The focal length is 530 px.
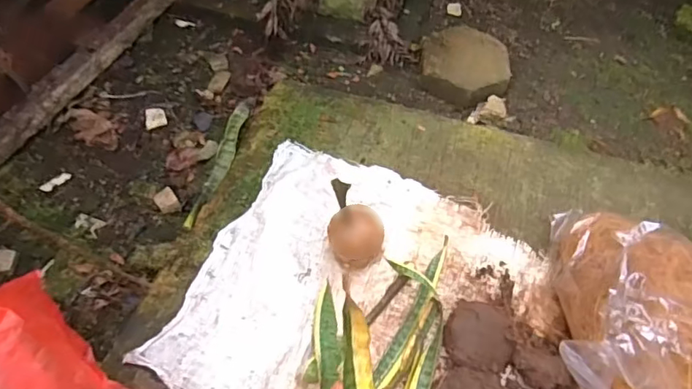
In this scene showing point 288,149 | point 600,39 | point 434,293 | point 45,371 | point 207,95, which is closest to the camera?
point 45,371

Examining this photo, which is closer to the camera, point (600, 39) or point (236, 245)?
point (236, 245)

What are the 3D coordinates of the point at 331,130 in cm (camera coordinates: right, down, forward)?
(-2.7, -13.0, 107.6)

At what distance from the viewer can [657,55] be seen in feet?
4.14

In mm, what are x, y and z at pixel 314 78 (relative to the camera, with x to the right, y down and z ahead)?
(-69, -264, 1212)

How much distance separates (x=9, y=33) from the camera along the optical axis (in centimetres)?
106.6

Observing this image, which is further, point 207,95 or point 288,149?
point 207,95

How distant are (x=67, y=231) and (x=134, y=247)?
0.421 ft

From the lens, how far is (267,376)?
0.77 metres

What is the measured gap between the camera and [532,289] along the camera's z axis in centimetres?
85.1

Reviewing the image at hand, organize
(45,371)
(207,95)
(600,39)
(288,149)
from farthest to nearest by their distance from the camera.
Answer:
(600,39) → (207,95) → (288,149) → (45,371)

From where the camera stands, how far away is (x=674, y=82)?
121.1 centimetres

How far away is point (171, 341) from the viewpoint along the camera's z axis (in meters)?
0.81

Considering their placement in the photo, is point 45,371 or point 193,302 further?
point 193,302

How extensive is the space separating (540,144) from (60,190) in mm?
921

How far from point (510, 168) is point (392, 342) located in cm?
42.5

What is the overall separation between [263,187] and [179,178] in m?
0.17

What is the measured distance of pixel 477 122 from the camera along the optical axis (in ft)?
3.77

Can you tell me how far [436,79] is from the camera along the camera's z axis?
1.16 m

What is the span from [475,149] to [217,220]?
20.02 inches

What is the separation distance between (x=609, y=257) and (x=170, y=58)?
102.4 centimetres

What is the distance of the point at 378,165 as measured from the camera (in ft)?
3.35

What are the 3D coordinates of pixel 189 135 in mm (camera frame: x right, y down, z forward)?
(-310, -118, 1085)
